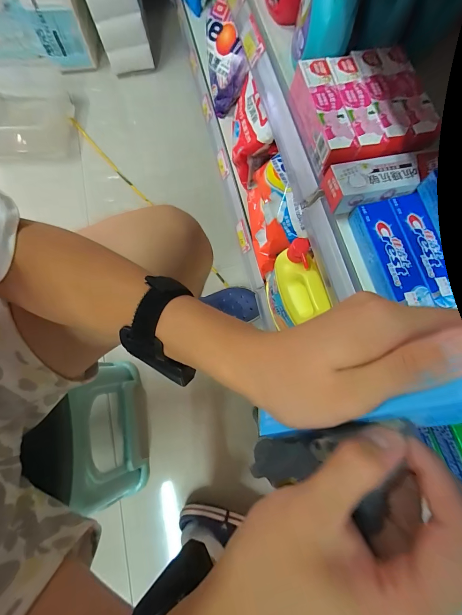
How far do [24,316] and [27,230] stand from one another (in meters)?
0.11

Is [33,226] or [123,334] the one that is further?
[33,226]

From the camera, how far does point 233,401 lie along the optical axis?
2.702 ft

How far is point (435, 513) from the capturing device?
126 mm

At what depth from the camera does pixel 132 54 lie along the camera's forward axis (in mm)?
1061

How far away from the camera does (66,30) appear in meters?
0.99

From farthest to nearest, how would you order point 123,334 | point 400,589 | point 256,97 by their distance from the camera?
point 256,97 > point 123,334 > point 400,589

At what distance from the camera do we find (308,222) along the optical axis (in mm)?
573

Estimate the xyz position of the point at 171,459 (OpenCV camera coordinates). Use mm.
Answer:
(-162, 415, 776)

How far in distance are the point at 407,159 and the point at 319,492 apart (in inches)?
15.20

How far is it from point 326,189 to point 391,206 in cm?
7.9

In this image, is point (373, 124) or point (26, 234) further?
point (373, 124)

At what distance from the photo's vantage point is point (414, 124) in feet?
1.14

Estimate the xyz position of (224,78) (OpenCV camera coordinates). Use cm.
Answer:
(-1.9, -63.2, 78.4)

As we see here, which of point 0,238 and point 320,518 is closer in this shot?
point 320,518

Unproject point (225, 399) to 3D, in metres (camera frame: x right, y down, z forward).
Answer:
(-0.016, 0.267, 0.827)

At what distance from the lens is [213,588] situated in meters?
0.16

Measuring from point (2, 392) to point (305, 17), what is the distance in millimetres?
626

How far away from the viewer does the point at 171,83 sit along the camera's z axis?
3.809 feet

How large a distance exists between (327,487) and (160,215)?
0.941 feet

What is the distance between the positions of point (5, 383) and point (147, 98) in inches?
52.68

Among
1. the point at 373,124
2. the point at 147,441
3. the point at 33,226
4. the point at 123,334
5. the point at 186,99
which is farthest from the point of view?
the point at 186,99

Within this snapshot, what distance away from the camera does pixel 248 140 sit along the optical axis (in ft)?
2.28
